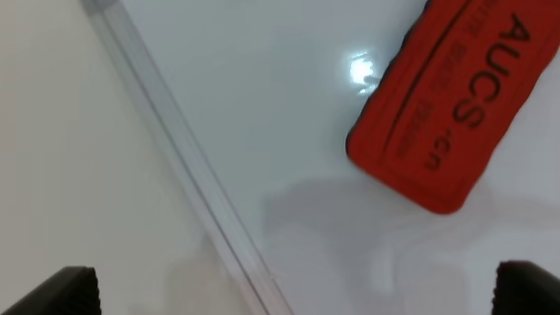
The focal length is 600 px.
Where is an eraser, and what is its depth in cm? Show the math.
Pixel: (464, 75)
Endpoints: (404, 44), (516, 112)
Apparent size = √((516 − 404)² + (112 − 44)²) = 131 px
True size ≈ 5.2 cm
Depth = focal length × true size / apparent size = 600 × 5.2 / 131 = 23.8 cm
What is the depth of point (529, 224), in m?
0.254
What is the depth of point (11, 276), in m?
0.282
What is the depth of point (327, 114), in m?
0.265
